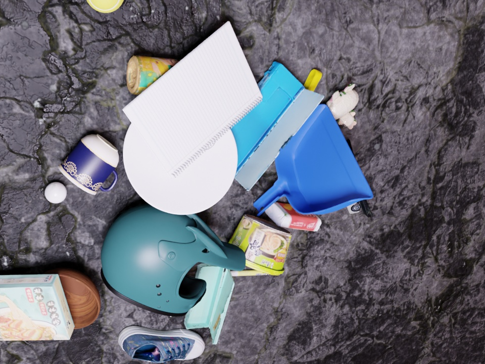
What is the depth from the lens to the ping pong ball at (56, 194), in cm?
87.6
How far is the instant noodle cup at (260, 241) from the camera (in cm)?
105.5
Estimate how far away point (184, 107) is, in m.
0.838
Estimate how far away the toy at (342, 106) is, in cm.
102.4
